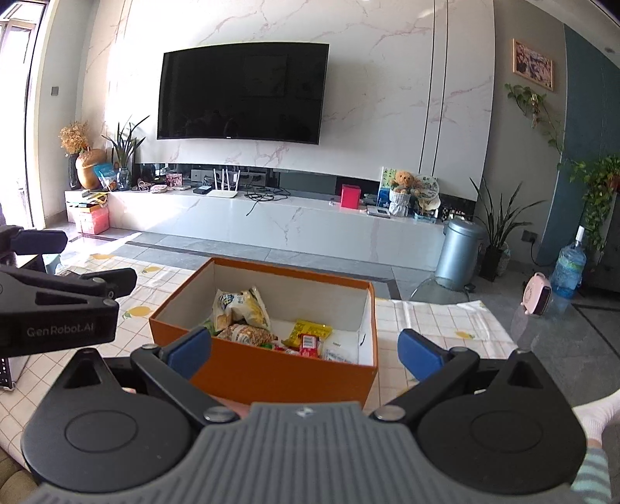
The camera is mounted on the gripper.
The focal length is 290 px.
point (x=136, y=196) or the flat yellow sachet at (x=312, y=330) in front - the flat yellow sachet at (x=312, y=330)
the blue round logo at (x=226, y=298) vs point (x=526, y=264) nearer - the blue round logo at (x=226, y=298)
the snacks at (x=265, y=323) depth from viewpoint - 0.46 m
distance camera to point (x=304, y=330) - 0.51 m
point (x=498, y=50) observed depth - 1.34 m
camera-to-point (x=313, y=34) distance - 1.49 m
